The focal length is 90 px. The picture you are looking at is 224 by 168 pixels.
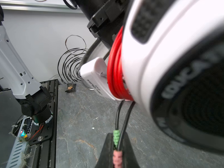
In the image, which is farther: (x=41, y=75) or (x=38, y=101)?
(x=41, y=75)

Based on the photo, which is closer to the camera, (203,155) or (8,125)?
(203,155)

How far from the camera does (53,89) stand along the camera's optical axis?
1.948 ft

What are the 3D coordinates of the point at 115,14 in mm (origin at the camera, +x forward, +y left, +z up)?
(135, -6, 94)

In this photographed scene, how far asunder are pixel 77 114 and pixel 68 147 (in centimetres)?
13.4

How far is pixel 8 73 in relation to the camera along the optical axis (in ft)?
0.913

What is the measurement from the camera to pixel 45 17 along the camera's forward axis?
0.498m

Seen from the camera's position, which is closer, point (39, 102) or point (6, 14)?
point (39, 102)

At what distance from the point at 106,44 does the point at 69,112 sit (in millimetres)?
399

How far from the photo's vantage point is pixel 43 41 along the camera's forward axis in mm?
547

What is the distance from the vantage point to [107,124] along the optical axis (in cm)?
41.5

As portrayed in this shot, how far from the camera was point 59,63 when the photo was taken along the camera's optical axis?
63.6cm

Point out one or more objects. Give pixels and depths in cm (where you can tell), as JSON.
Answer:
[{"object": "packet", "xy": [70, 87], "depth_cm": 58.6}, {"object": "headset", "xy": [178, 81]}, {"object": "table", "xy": [87, 131], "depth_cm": 39.0}]

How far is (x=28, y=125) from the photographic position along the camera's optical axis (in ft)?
1.320

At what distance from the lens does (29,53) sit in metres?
0.551

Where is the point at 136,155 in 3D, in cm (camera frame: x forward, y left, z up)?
(32.2, -8.5, -23.2)

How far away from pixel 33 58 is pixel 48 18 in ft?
0.747

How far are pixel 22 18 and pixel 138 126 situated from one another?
2.370ft
